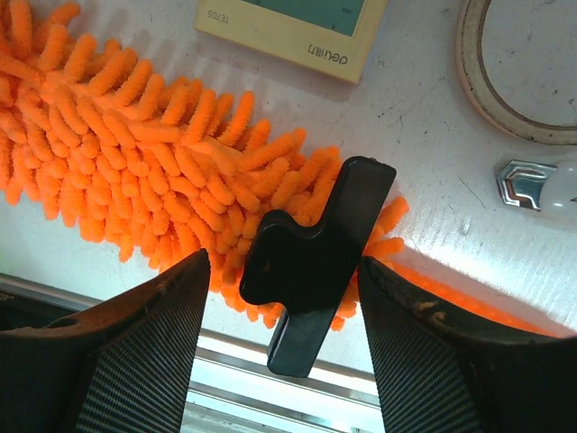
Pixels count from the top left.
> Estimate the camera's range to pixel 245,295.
around 14.8 cm
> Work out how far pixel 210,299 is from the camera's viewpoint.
around 22.0 cm
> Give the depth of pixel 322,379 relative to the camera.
around 22.5 cm
